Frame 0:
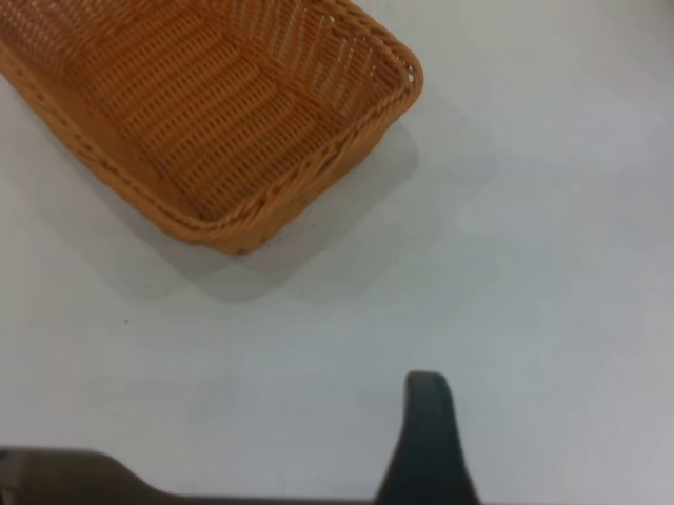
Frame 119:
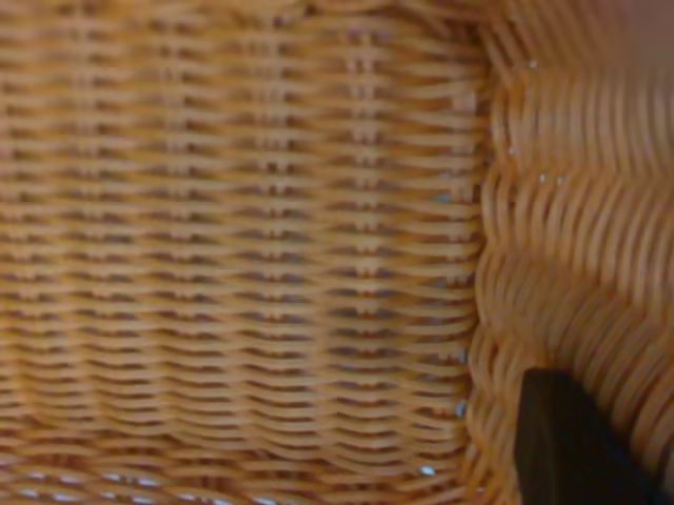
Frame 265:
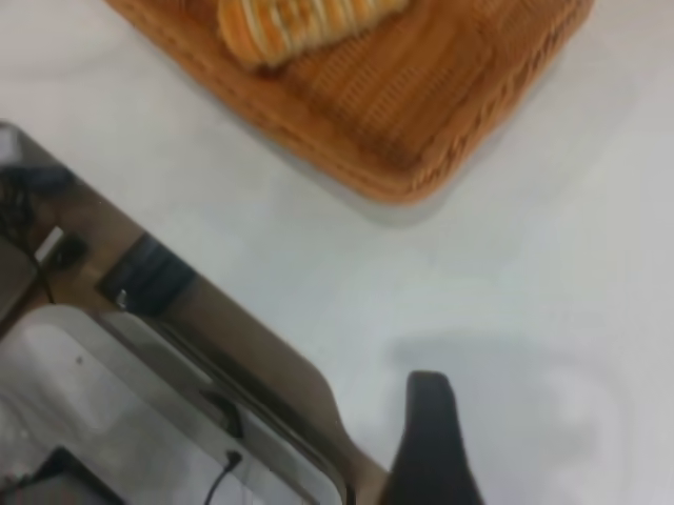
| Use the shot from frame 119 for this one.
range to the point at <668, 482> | 0.106 m |
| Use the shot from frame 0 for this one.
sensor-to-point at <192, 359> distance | 0.422 m |
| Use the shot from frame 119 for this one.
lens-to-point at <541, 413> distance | 0.106 m |
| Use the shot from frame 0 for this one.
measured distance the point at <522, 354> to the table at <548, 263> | 0.070 m |
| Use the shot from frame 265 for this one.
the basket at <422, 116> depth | 0.462 m |
